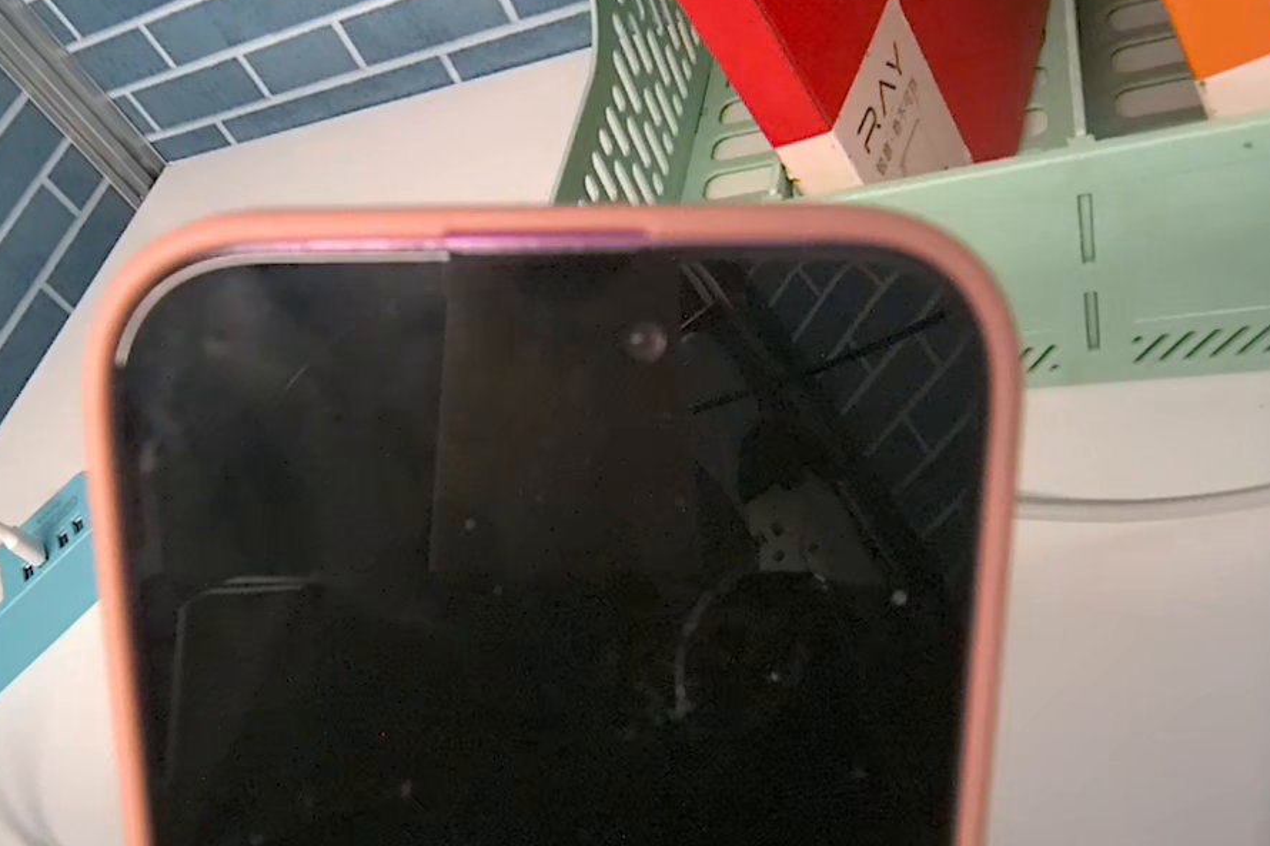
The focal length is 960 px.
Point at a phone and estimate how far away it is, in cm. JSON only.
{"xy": [558, 492], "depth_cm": 7.6}
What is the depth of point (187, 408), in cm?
7.6
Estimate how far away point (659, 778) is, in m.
0.079
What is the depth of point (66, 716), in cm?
44.4
